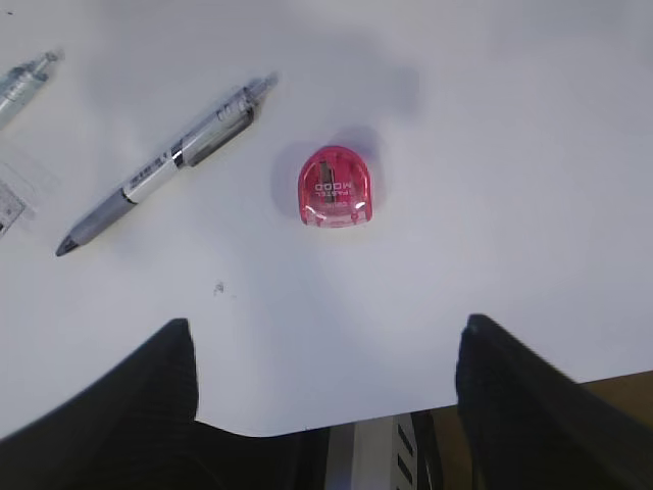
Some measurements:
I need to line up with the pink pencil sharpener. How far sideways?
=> Right by 0.8 centimetres
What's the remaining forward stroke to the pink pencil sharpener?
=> 12.9 centimetres
